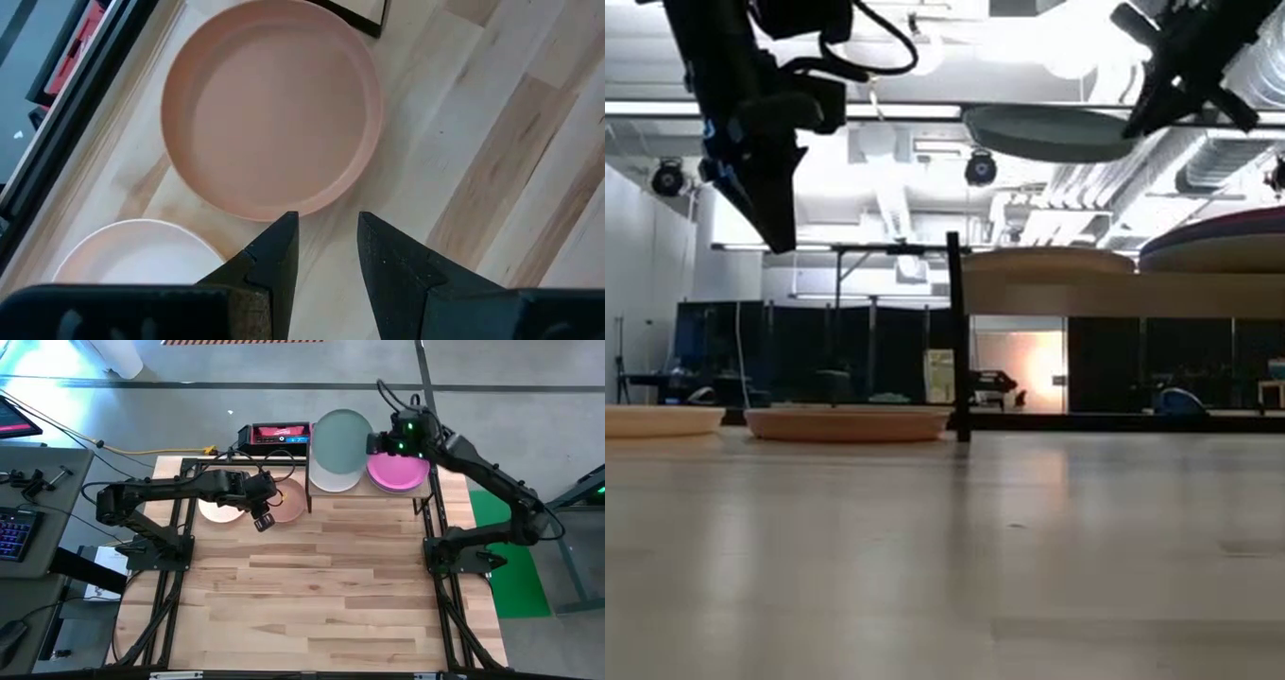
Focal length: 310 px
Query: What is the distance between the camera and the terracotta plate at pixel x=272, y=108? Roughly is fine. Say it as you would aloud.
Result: twenty-seven centimetres
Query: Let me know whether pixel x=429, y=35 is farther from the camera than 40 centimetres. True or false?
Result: false
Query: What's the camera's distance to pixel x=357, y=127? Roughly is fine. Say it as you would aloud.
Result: twenty-six centimetres
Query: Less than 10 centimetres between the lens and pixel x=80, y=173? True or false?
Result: false
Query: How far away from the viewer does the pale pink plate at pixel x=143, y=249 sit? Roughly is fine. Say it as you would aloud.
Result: twenty-eight centimetres
